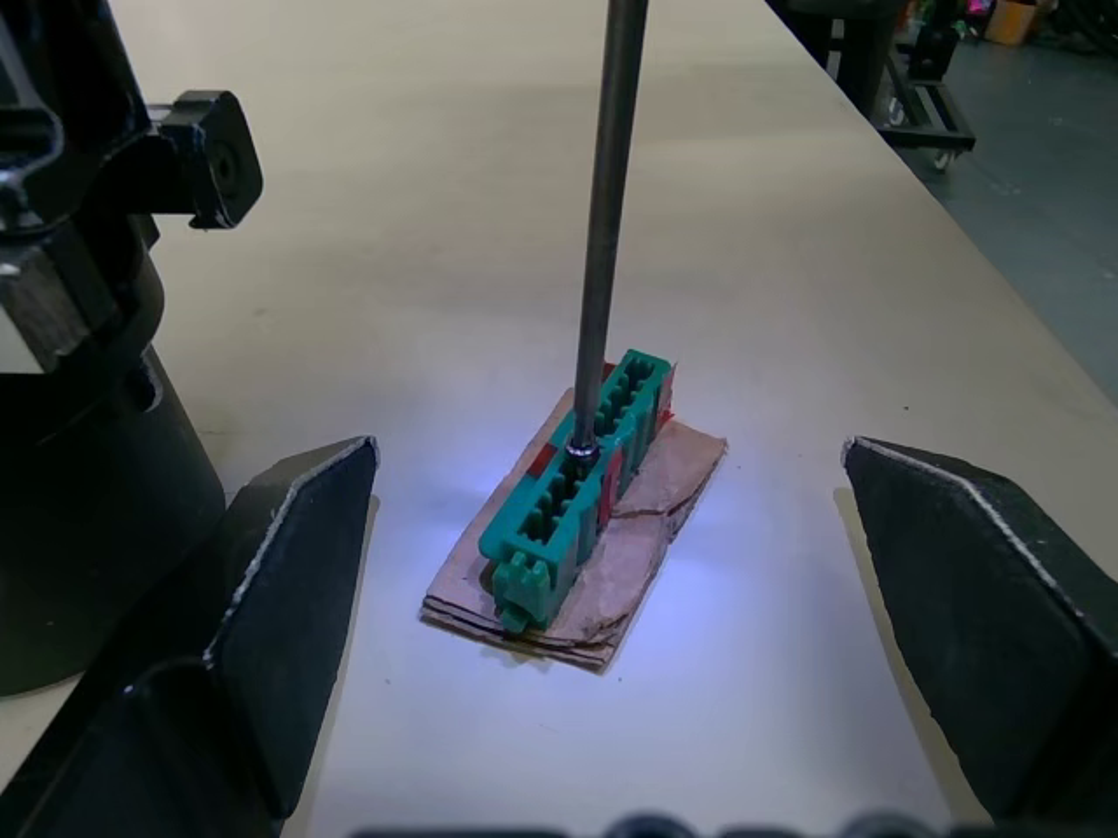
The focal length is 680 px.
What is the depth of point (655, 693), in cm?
8.8
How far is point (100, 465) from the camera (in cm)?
7.7
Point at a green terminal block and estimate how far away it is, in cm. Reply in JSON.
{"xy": [561, 501], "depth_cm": 9.6}
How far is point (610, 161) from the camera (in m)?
0.067
